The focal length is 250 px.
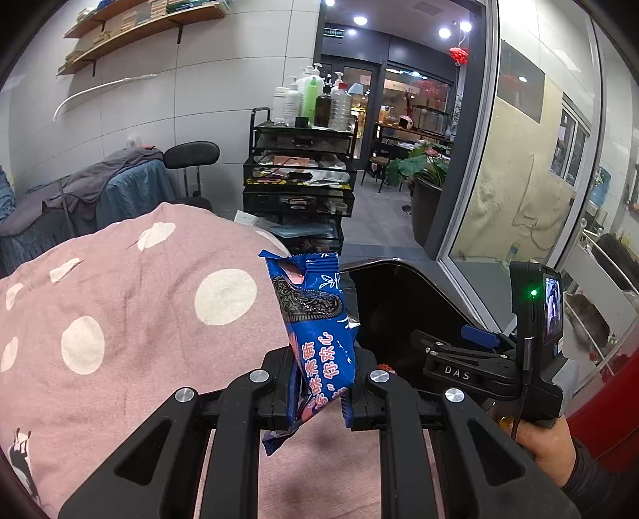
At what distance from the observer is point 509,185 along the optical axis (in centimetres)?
131.2

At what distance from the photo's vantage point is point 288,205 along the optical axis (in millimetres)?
690

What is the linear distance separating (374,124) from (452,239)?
3130 mm

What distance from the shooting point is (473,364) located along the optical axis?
0.476 ft

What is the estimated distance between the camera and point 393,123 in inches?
142.20

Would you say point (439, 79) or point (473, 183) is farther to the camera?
point (439, 79)

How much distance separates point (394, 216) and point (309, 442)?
8.888ft

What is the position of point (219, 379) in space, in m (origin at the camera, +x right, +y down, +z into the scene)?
(-0.083, 0.091, 0.174)

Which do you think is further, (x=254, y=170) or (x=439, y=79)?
(x=439, y=79)

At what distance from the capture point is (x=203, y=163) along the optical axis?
105.8 centimetres

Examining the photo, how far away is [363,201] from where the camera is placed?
2.91 metres

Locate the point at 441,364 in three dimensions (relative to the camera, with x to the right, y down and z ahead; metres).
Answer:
(0.093, 0.075, 0.163)

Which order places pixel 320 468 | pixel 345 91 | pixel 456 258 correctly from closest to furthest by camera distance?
pixel 320 468 < pixel 345 91 < pixel 456 258

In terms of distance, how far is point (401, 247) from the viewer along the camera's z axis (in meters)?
1.85

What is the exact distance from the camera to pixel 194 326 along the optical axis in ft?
0.69

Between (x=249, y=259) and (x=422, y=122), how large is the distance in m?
4.59
